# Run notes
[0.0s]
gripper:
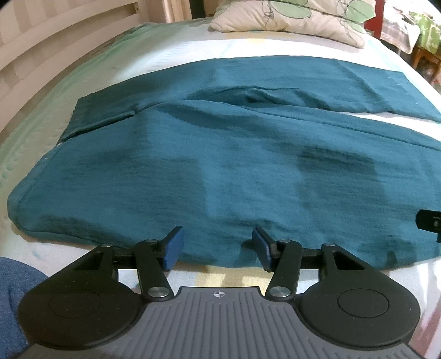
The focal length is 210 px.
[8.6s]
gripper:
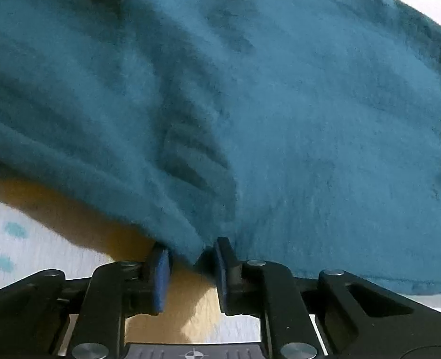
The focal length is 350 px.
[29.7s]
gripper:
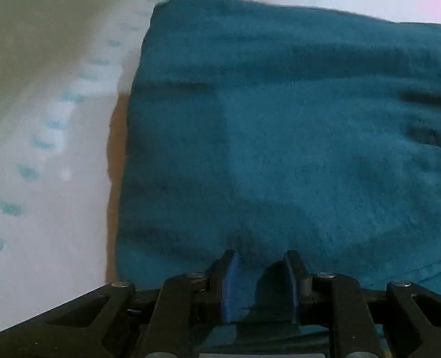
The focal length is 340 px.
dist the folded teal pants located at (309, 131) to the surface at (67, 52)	0.23 metres.
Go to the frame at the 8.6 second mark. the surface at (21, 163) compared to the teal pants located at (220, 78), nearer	The surface at (21, 163).
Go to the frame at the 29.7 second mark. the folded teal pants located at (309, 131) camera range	0.17 metres.
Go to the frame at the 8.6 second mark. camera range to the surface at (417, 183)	0.18 metres.
